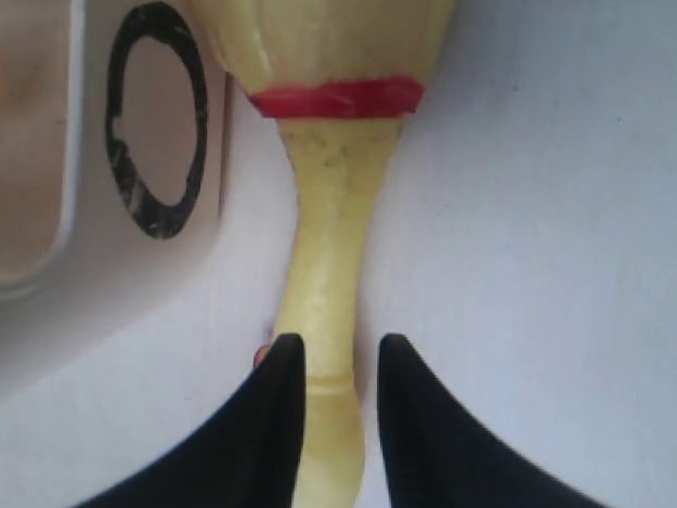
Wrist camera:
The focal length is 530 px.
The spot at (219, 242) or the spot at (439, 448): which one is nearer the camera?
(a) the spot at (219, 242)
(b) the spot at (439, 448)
b
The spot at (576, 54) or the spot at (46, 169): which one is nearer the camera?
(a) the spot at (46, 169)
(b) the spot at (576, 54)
b
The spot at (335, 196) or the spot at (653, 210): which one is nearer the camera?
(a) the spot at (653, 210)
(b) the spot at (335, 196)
b
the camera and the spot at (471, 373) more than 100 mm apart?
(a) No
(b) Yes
b
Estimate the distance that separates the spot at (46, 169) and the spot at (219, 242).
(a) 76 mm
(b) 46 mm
a
